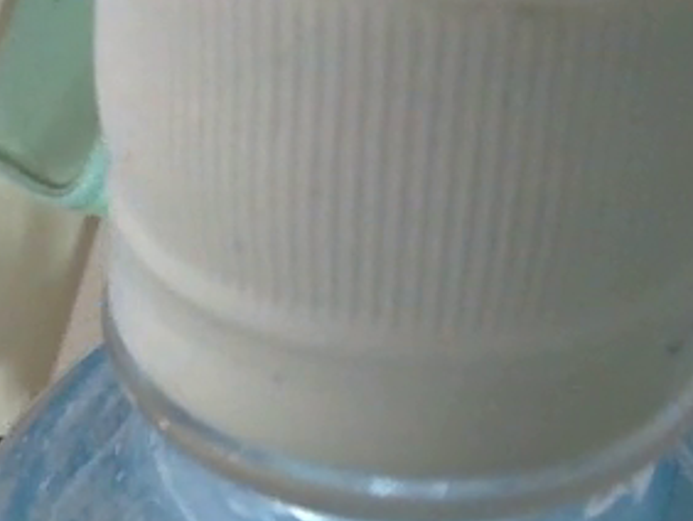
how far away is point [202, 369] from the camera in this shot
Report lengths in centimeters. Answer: 6.7
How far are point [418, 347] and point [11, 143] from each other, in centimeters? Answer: 53.4
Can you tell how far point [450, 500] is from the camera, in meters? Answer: 0.066
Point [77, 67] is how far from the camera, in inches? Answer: 20.1
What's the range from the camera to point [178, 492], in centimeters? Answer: 7.1
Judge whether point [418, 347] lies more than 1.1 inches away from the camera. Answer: yep
